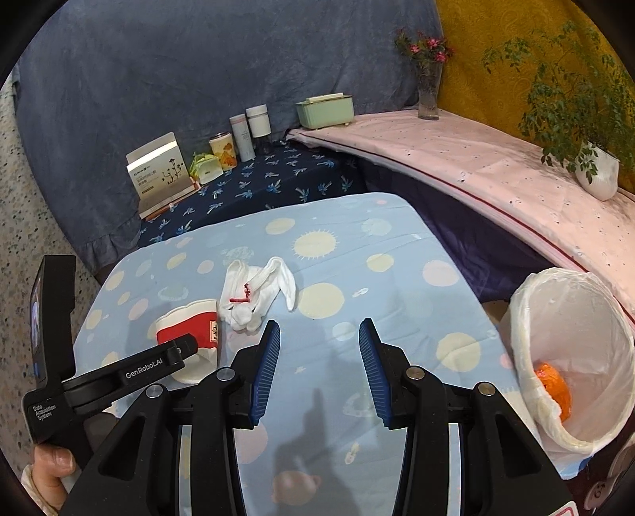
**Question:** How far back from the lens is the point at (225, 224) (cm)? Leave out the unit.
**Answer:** 44.2

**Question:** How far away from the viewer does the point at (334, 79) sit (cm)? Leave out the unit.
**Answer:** 80.7

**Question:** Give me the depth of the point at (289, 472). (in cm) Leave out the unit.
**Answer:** 14.7

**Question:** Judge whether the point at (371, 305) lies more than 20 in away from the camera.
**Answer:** nope

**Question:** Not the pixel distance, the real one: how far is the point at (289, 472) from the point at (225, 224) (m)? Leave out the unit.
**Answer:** 0.415

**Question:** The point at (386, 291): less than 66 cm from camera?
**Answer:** yep

